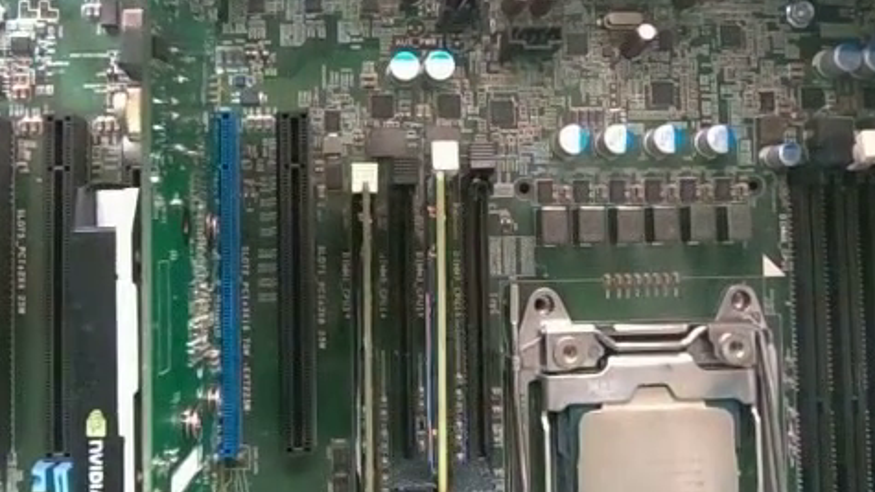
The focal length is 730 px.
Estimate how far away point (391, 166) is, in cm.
19.0
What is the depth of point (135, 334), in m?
0.130
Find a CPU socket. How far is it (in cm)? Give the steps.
Position in the image: (654, 422)
Edges: (513, 438), (783, 438)
Apparent size = 783 - 513 = 270 px
True size ~ 7.5 cm
Distance = focal length * true size / apparent size = 730 * 7.5 / 270 = 20.3 cm
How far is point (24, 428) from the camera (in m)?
0.195
